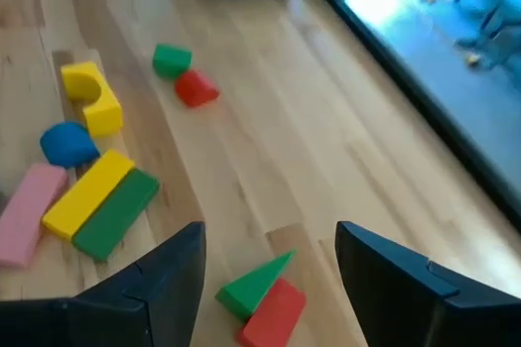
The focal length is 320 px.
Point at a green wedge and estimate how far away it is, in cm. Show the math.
Position in the image: (256, 283)
Endpoints: (229, 310), (275, 258)
Size in the image = sqrt((275 - 229)^2 + (310 - 258)^2) = 69 px
Physical size ≈ 4.8 cm
Distance = focal length * physical size / size in the image = 320 * 4.8 / 69 = 22.3 cm
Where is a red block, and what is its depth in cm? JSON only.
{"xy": [274, 311], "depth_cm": 22.3}
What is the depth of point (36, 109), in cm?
28.4
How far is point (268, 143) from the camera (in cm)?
33.1
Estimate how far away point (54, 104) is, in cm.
29.2
